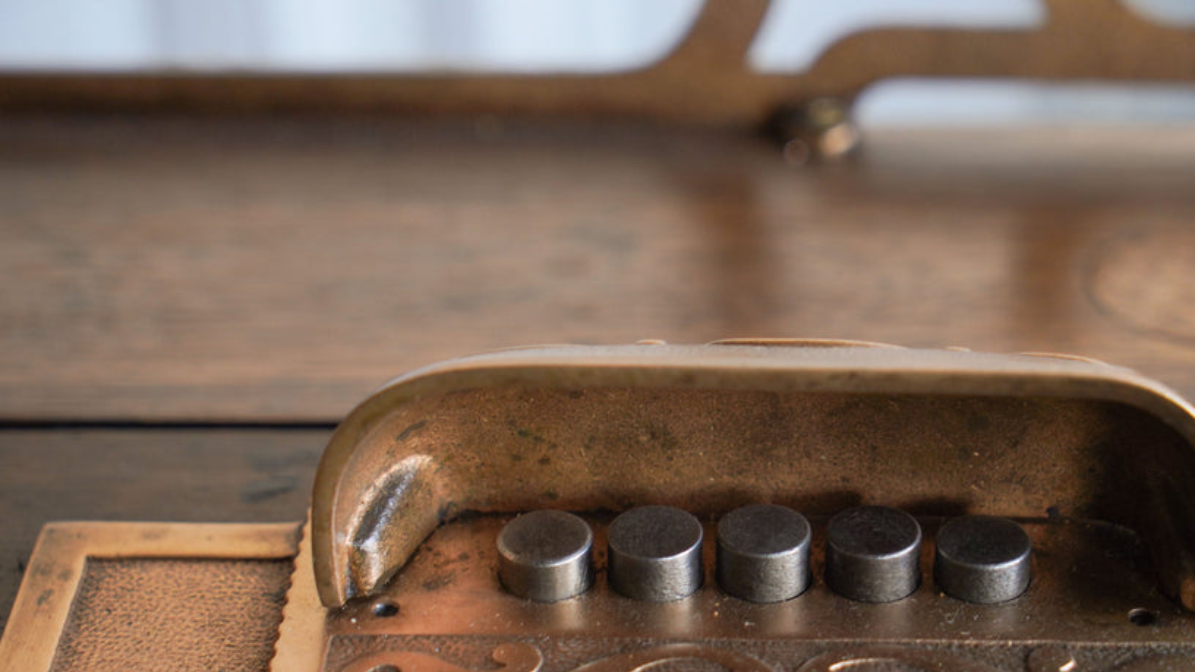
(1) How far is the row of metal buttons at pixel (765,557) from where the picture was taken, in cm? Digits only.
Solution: 29.4
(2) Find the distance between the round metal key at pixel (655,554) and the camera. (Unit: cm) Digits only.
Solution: 29.6
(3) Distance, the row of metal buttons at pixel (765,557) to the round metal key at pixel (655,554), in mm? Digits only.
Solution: 14
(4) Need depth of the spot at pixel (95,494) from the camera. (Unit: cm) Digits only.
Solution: 34.0
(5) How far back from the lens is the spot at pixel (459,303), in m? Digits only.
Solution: 0.394
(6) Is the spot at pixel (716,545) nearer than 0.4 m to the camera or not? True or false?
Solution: true
